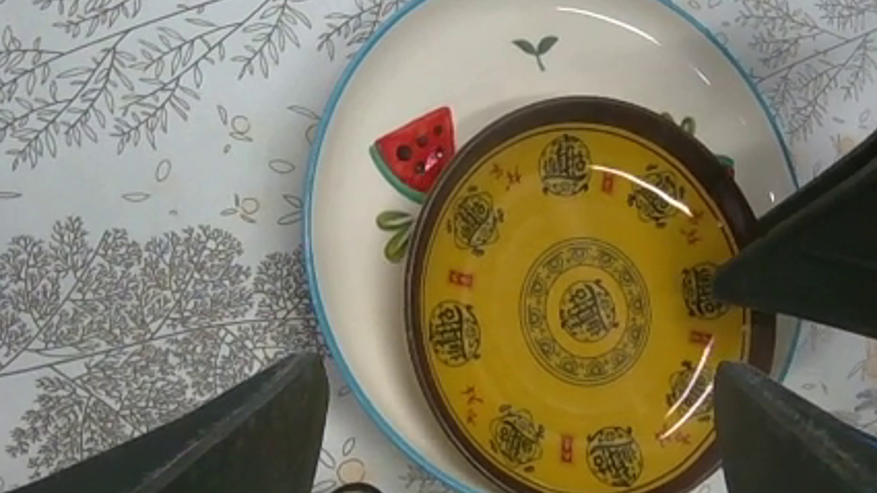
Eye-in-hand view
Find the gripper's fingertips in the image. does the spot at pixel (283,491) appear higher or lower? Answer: Lower.
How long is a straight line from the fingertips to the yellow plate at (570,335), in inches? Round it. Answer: 6 in.
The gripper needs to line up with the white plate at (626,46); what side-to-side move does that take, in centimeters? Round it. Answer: 4 cm to the right.
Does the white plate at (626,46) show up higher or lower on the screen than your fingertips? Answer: Higher.
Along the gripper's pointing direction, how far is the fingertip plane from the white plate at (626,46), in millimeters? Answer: 195 mm.
